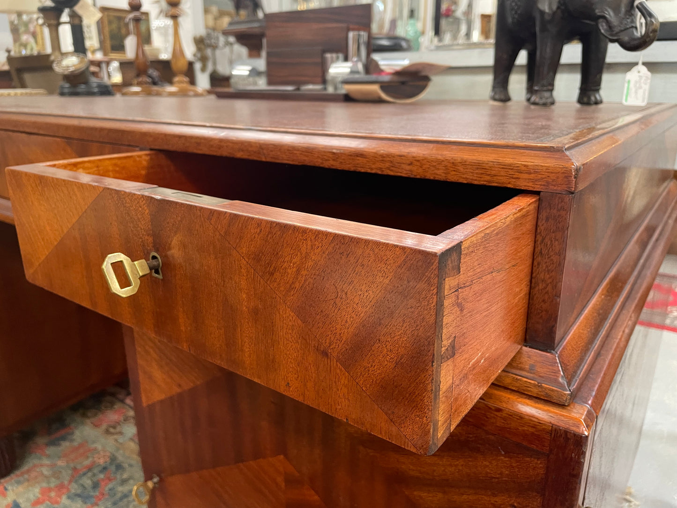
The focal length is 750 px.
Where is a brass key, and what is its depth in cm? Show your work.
Pixel: (130, 272)
Edge pixels: (106, 277), (162, 264)
Apparent size = sqrt((162 - 106)**2 + (277 - 264)**2) = 57 px
Physical size ~ 4.1 cm
Distance = focal length * physical size / apparent size = 750 * 4.1 / 57 = 53.9 cm
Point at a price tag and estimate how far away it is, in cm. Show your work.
Pixel: (637, 86)
Edge pixels: (633, 105), (640, 58)
Apparent size = sqrt((640 - 633)**2 + (105 - 58)**2) = 48 px
Physical size ~ 5.1 cm
Distance = focal length * physical size / apparent size = 750 * 5.1 / 48 = 79.7 cm
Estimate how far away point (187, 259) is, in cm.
52.1
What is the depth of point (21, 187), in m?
0.59
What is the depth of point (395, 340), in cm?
46.7
